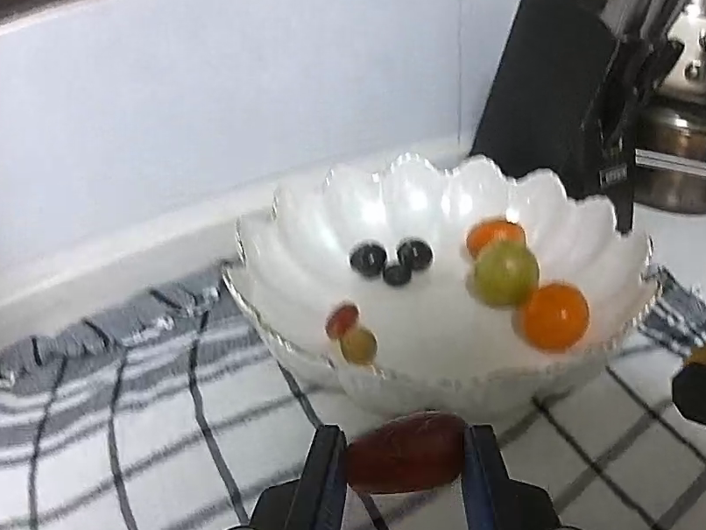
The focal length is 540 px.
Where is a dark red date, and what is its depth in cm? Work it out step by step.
Pixel: (405, 453)
Edge pixels: (402, 419), (408, 492)
Apparent span = √((408 - 402)² + (492 - 419)²) = 73 px
Physical span ≈ 1.7 cm
Depth = focal length · physical span / apparent span = 540 · 1.7 / 73 = 12.6 cm
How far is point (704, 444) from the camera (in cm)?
28.4
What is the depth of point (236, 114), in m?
0.415
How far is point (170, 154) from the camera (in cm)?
39.8
